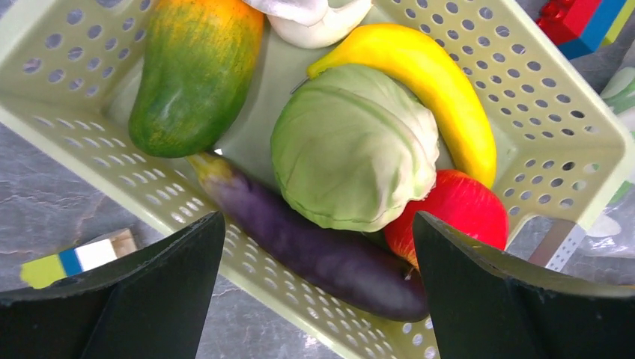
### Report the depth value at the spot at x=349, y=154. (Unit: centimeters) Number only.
15

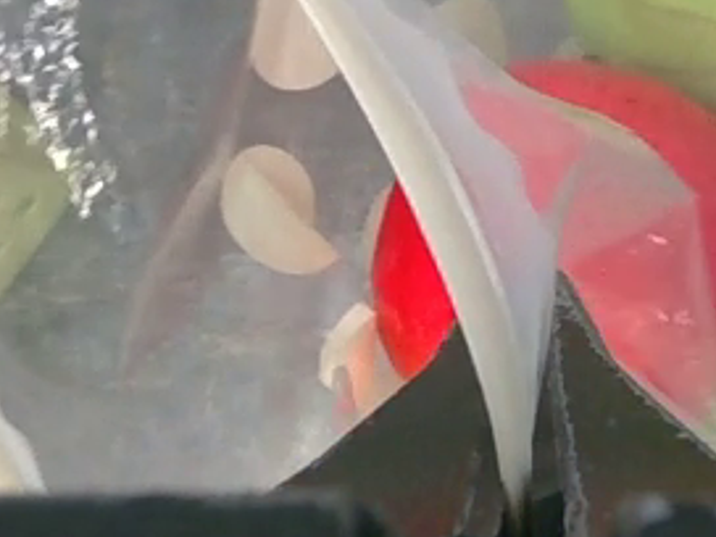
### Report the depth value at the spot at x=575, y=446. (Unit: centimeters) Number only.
9

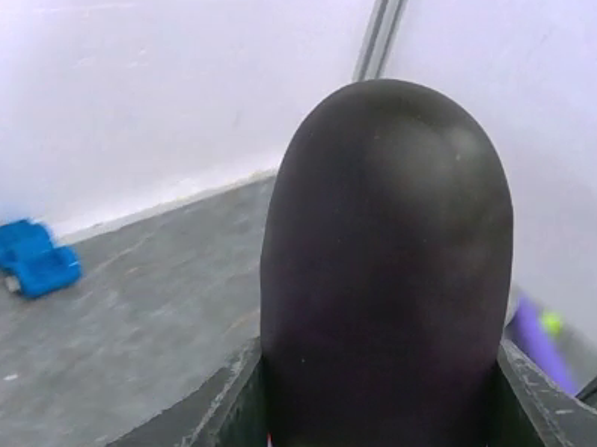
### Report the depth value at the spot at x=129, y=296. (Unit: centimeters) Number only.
67

